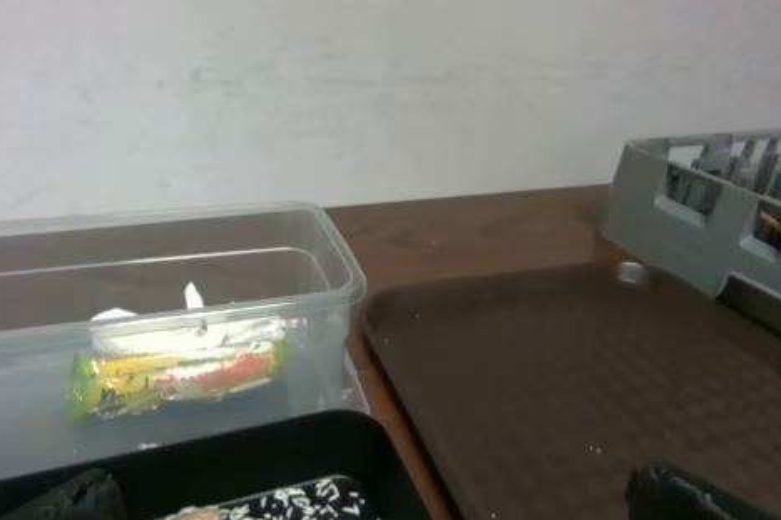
How far is the crinkly green-and-orange wrapper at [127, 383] from where the fingertips are? -> 0.200 m
